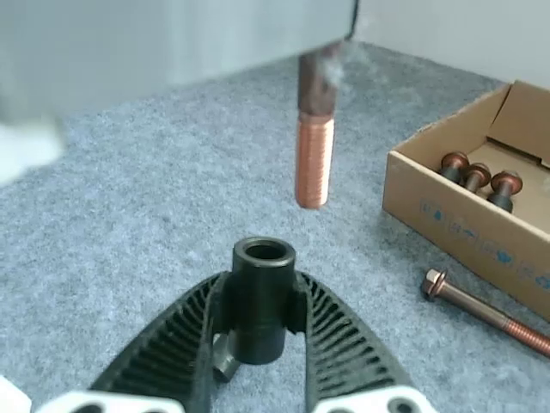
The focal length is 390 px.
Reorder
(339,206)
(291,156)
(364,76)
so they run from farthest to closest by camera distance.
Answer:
(364,76) > (291,156) > (339,206)

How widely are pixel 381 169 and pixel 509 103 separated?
11.8 centimetres

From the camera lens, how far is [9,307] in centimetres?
24.7

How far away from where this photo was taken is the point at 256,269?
4.09 inches

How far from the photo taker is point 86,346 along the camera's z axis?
0.225 metres

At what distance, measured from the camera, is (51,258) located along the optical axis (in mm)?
277

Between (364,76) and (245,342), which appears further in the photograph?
(364,76)

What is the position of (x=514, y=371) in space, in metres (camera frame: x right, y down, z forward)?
(0.117, 0.084, 0.198)

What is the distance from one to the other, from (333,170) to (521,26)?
263 mm

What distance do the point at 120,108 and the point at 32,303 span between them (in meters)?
0.259

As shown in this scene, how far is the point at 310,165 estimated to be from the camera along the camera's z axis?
0.109 metres

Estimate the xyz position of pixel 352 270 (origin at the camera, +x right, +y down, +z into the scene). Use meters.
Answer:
(0.044, 0.041, 0.252)

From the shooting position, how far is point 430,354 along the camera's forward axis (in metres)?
0.207

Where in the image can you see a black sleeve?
(262, 259)

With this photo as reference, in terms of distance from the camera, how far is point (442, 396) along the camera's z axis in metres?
0.192

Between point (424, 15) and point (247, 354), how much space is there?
1.574 feet

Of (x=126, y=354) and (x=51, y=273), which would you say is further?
(x=51, y=273)

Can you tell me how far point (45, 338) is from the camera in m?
0.230
